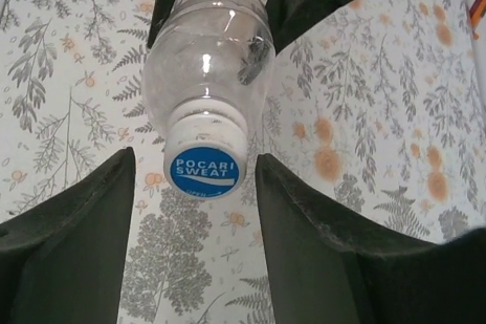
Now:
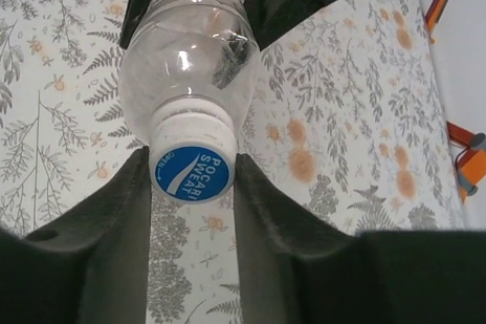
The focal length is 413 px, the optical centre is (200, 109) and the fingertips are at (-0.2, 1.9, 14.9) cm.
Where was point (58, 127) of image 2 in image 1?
[87, 122]
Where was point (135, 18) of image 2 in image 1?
[159, 21]
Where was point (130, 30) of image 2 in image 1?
[154, 32]
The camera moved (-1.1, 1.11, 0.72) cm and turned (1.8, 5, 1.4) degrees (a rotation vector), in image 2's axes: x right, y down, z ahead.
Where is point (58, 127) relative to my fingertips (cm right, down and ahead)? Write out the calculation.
In image 1: (87, 122)
Lens distortion: small
Without the rotation = (87, 122) rotated by (-1.8, -5, -1.4) degrees = (48, 139)
Parallax in y = 139 − 127 = 12 px
Pixels from centre = 139 − 109 = 30 px
Depth = (focal length × move down − pixels from centre × move ahead) ÷ parallax = (413 × 1.11 − 30 × 0.72) ÷ 12 = (458.43 − 21.6) ÷ 12 = 436.83 ÷ 12 = 36.4 cm
Right of the camera = (x − centre x) × depth ÷ focal length = (58 − 200) × 36.4 ÷ 413 = -12.5 cm
Down from the camera = (y − centre y) × depth ÷ focal length = (127 − 109) × 36.4 ÷ 413 = 1.6 cm
Offset = (right, down, depth) − fingertips = (-12.5, 1.6, 36.4) − (-0.2, 1.9, 14.9) = (-12.3, -0.3, 21.5) cm
Would the fingertips close on that exact spot? no
